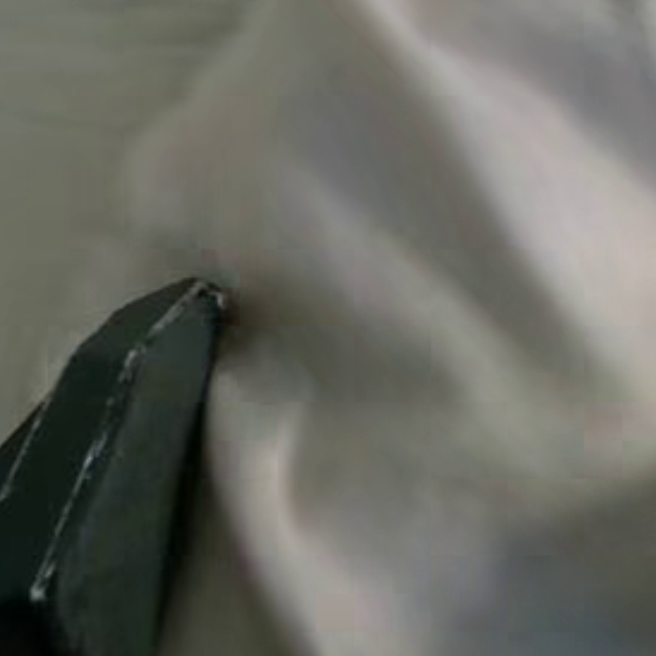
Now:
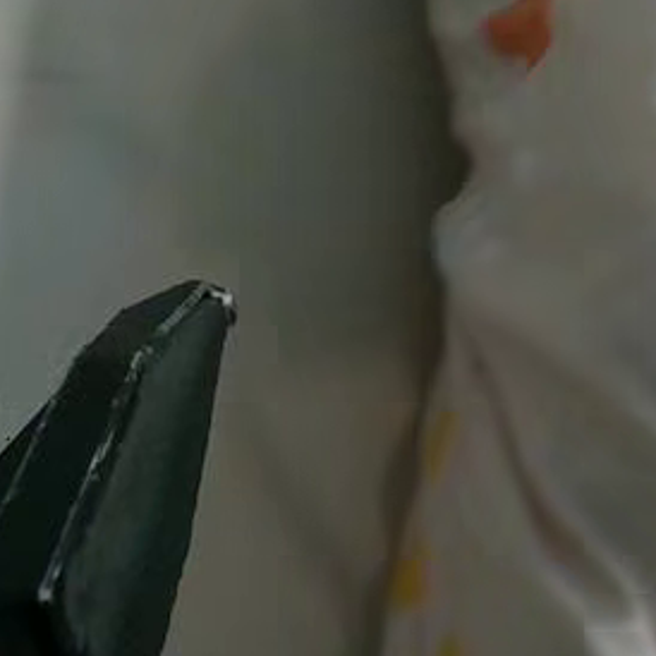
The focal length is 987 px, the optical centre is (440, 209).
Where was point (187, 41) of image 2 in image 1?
out of view
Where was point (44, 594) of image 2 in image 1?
on the gripper
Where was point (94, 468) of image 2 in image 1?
on the gripper
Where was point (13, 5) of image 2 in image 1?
out of view
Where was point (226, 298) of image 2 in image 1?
on the gripper
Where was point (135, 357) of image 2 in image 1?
on the gripper
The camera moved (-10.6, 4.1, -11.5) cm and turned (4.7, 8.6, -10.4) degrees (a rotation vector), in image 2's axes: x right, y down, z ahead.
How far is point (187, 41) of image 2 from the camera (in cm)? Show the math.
Match in image 1: out of view, so can't triangulate
Estimated depth ≈ 20.5 cm
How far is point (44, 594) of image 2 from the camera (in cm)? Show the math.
Match in image 1: it moves with the camera, so can't triangulate
Estimated depth ≈ 6.7 cm
